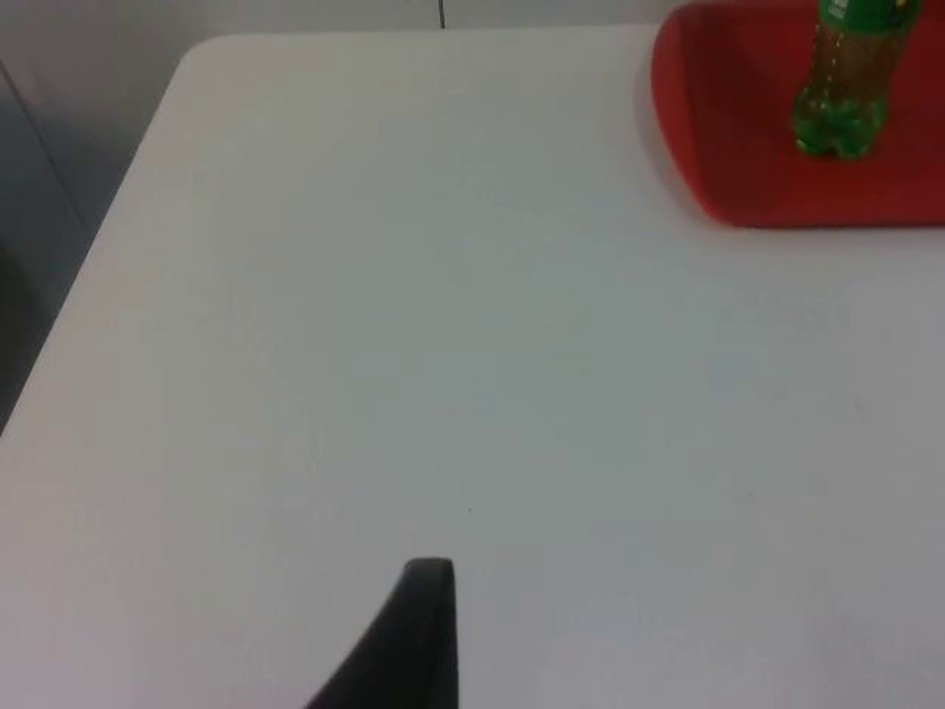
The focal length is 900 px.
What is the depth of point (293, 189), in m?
0.626
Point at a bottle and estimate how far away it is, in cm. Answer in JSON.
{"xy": [837, 114], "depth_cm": 58.7}
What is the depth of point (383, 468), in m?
0.473
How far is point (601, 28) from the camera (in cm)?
73.6
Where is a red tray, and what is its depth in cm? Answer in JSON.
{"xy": [730, 62], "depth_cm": 68.5}
